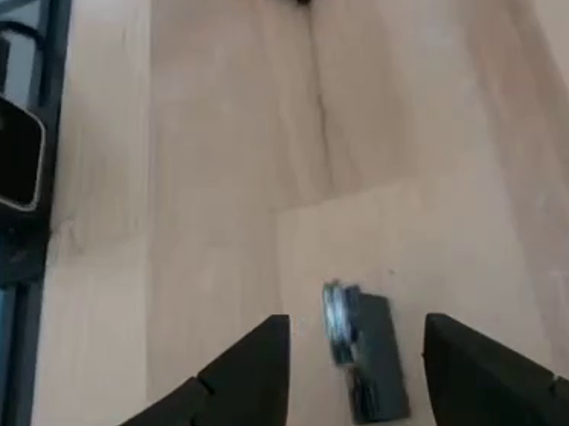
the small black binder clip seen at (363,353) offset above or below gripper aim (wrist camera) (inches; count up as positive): -0.5
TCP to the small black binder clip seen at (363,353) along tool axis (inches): 0.5
